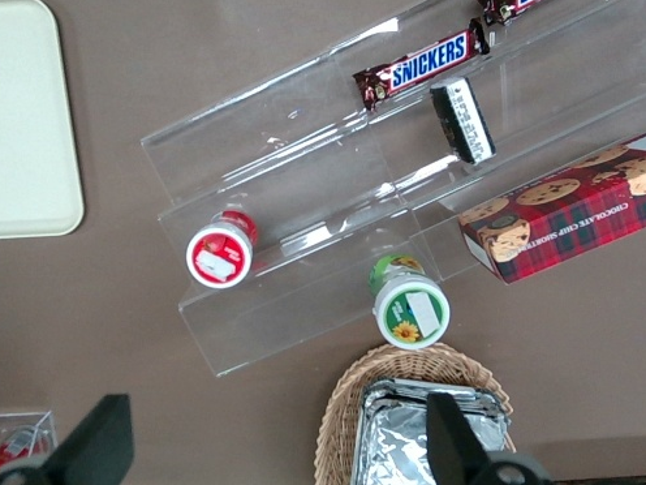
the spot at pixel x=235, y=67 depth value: 542 millimeters
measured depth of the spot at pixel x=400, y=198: 558 millimeters
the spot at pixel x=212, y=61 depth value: 541 millimeters
